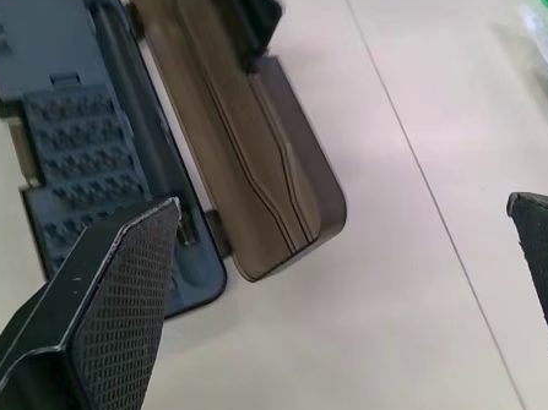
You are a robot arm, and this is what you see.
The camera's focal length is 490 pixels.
(1) What is the distance between the camera and point (269, 10)?
Solution: 0.188 m
(2) What is the distance between the camera and point (106, 229)?
Solution: 0.078 m
(3) What is the distance between the camera and point (140, 156)?
Solution: 0.249 m
(4) What is the distance between the camera and point (308, 367)?
Solution: 0.257 m
(5) What is the distance between the camera and point (269, 220)?
Solution: 0.225 m
